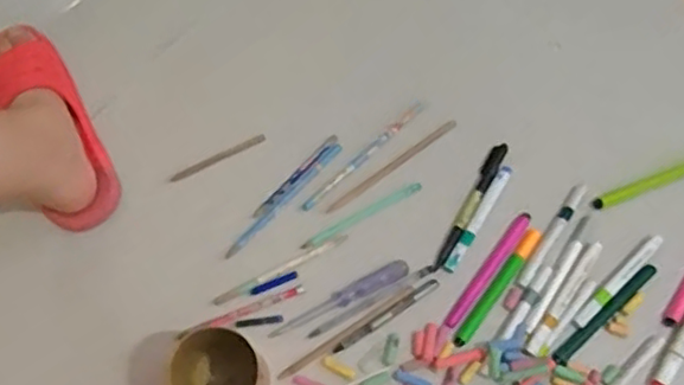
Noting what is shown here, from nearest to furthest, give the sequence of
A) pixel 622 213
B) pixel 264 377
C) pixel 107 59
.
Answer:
pixel 264 377 < pixel 622 213 < pixel 107 59

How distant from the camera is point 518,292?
2.374 ft

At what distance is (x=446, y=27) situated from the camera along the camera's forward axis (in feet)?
2.73

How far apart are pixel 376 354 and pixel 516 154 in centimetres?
25.6

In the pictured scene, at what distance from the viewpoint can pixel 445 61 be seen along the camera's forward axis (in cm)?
81.7

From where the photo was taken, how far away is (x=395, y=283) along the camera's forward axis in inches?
28.54

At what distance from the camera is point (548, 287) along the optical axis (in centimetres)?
72.3

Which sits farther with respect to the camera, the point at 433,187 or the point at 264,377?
the point at 433,187

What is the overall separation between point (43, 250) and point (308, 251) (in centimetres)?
27.6

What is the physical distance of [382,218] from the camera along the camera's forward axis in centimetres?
75.1

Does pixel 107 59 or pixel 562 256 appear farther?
pixel 107 59

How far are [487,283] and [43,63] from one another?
504mm

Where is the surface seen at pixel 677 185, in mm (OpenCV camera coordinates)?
(344, -7, 760)

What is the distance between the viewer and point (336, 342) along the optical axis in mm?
709

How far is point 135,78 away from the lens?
817mm

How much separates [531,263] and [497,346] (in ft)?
0.30

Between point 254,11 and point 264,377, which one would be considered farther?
point 254,11

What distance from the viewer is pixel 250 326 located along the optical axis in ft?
2.35

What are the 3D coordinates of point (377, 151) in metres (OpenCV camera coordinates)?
(0.038, -0.044, 0.777)

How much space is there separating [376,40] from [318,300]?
0.998 feet

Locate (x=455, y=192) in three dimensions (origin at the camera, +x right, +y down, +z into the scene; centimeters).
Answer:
(11.7, 0.0, 75.8)

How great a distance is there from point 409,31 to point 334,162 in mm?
182

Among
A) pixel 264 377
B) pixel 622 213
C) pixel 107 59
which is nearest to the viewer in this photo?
pixel 264 377
